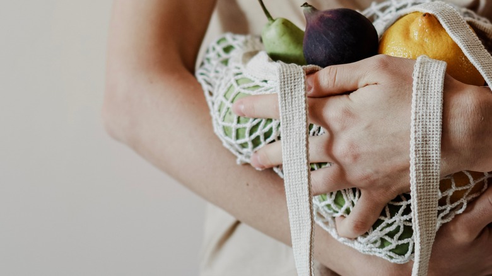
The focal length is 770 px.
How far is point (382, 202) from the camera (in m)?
0.53
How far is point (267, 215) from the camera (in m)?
0.62
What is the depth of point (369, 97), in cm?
50.9
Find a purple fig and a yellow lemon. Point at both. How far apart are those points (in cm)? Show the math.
Purple fig: at (337, 36), depth: about 52.6 cm
Yellow lemon: at (429, 45), depth: about 52.4 cm
Gap across the image: about 6.3 cm
Depth gap = 52.6 - 52.4 = 0.2 cm
Total distance = sqrt(gap across the image^2 + depth gap^2) = sqrt(6.3^2 + 0.2^2) = 6.3 cm
